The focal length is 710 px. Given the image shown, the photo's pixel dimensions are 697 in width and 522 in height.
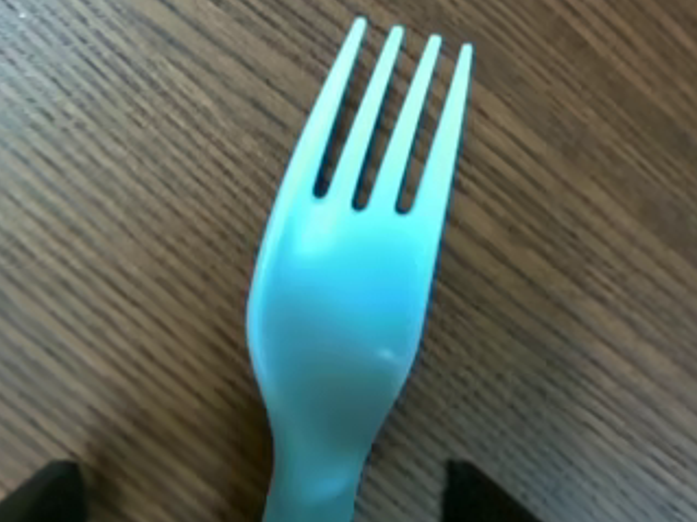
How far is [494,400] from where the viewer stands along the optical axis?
0.370 feet

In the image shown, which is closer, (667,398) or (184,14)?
(184,14)

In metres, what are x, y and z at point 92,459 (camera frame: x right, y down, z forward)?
(-0.037, 0.029, 0.100)

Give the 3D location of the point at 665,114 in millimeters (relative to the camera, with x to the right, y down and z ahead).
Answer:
(48, -23, 115)

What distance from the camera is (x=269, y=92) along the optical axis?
10.0 centimetres

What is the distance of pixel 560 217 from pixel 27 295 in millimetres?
80

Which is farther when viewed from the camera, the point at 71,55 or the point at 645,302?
the point at 645,302

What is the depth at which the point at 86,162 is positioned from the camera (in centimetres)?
9.5

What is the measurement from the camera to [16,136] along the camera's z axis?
0.093 meters

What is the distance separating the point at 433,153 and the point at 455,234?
0.041 feet

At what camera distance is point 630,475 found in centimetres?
12.0

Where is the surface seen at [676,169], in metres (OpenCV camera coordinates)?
(0.050, -0.014, 0.116)

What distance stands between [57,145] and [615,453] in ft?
0.320

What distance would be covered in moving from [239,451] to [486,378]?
3.9cm

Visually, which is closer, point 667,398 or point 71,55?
point 71,55

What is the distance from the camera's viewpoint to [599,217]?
0.373 ft

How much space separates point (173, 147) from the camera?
0.321 feet

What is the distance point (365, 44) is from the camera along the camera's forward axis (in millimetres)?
103

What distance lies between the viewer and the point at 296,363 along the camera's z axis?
102mm

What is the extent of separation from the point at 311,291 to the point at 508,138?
3.8cm

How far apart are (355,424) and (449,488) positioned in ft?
0.058
